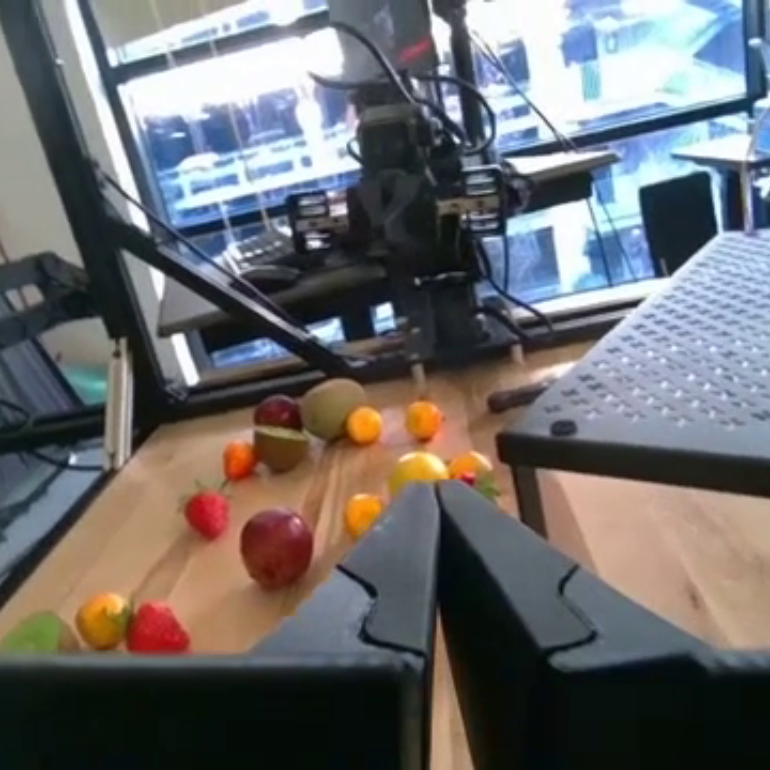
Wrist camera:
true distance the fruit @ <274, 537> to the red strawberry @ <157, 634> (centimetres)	8.5
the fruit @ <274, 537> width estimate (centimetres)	4.8
